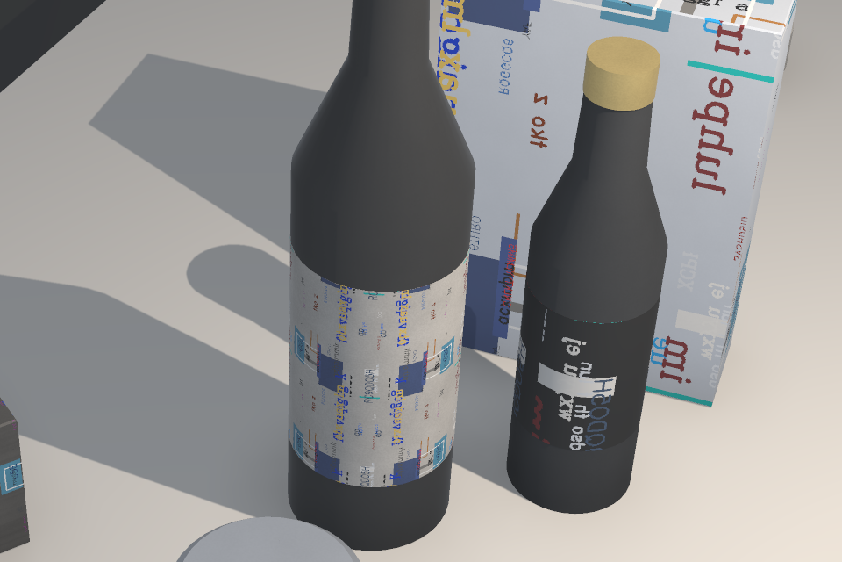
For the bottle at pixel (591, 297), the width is 2.3 inches.
